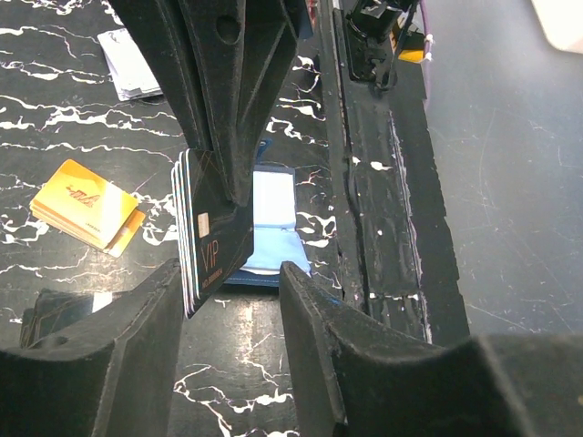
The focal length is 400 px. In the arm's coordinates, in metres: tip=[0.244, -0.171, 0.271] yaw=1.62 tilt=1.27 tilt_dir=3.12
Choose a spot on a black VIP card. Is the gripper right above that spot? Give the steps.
Black VIP card: at (220, 228)
Spot straight below the gripper: (223, 277)
Offset right in the image ≈ -0.003 m
Offset up in the image ≈ 0.020 m
Image right, in the arm's axes = (cos(yaw), sin(yaw)) = (cos(1.62), sin(1.62)) = (-0.049, 0.999)
Image up, in the arm's axes = (-sin(yaw), cos(yaw)) = (-0.999, -0.049)
Move = offset right × image right + offset up × image up = -0.003 × (-0.049, 0.999) + 0.020 × (-0.999, -0.049) = (-0.020, -0.004) m
New position = tip + move = (0.244, -0.171) + (-0.020, -0.004) = (0.224, -0.175) m
Distance to move = √((-0.020)² + (-0.004)²) = 0.02040 m
Lined up (within 0.02 m)? 0.02040 ≥ 0.02, so no
